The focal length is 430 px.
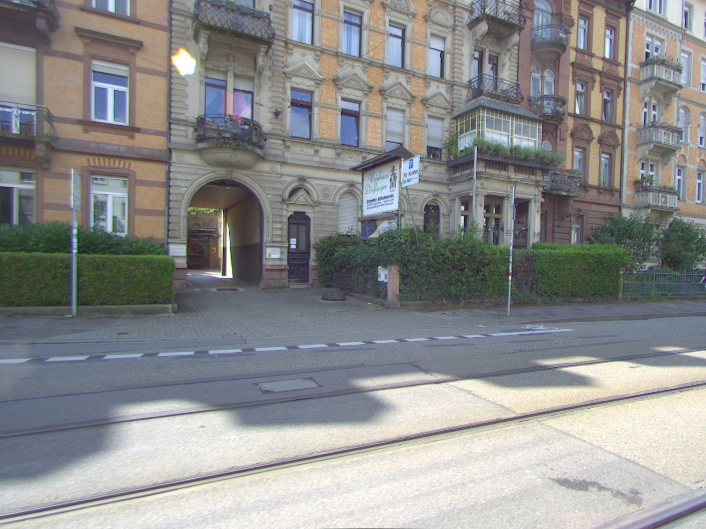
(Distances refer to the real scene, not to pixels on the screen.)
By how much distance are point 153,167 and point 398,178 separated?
8.80 m

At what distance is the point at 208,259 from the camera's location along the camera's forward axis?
1686 inches

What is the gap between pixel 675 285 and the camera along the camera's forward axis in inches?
758

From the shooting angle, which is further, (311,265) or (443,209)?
(443,209)

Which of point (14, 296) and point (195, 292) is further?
point (195, 292)

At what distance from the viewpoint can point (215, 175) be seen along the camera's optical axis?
16499 millimetres

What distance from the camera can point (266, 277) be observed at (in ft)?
56.3

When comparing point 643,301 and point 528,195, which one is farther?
point 528,195

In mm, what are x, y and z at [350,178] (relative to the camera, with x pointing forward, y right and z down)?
(18562, -87, -3525)

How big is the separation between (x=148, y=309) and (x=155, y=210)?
6418 millimetres

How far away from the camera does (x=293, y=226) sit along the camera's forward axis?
18102mm

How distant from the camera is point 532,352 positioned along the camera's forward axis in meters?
7.05

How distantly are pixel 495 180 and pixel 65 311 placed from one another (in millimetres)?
16893

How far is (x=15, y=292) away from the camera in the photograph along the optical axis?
9.56m

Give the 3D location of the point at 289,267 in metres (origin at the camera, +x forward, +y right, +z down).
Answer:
(18.05, -2.59, 0.12)

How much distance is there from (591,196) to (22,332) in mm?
26806

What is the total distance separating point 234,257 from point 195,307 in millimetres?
14104

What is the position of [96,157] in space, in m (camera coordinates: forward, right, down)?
(14.89, -8.53, -3.43)

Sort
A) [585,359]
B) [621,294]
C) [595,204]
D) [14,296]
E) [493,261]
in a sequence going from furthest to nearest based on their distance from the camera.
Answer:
[595,204], [621,294], [493,261], [14,296], [585,359]

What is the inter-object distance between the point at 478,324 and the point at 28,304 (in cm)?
995

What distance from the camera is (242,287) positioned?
54.1 ft

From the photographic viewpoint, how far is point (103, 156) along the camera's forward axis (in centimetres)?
1499

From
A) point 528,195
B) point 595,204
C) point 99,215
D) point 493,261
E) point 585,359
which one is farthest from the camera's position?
point 595,204
